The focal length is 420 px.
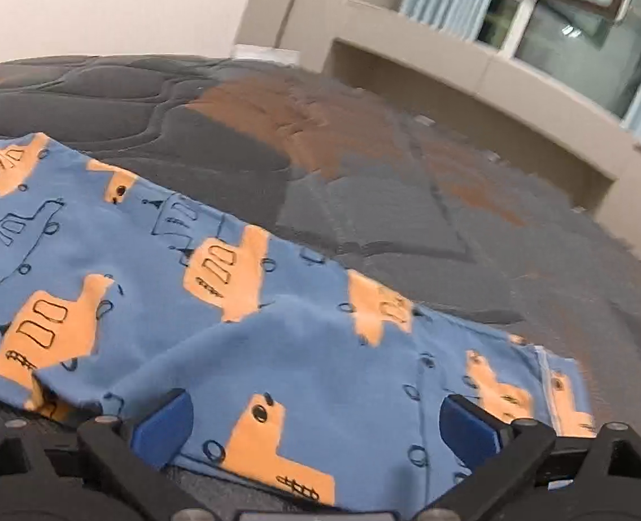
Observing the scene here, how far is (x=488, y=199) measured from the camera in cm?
65.8

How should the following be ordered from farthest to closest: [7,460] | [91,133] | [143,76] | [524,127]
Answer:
[524,127] → [143,76] → [91,133] → [7,460]

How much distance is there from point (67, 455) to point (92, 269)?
5.34 inches

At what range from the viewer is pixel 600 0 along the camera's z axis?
160.3 cm

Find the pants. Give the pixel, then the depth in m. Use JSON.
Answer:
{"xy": [143, 266], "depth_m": 0.201}

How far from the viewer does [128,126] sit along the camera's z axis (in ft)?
1.310

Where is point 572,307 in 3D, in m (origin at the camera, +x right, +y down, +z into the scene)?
(0.285, 0.047, 0.411)

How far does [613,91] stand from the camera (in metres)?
1.828

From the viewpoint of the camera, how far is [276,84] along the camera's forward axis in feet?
2.841

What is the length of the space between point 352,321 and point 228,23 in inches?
82.90

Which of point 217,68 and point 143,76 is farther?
point 217,68

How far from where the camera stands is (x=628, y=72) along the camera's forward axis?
1.761 metres

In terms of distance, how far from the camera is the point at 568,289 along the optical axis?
0.457m

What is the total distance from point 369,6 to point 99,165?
1.742 metres

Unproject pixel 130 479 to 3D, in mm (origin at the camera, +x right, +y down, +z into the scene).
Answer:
(-34, 38, 62)

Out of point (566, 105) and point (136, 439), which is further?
point (566, 105)

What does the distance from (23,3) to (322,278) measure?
158.8 centimetres

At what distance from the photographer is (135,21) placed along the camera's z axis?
1.437m
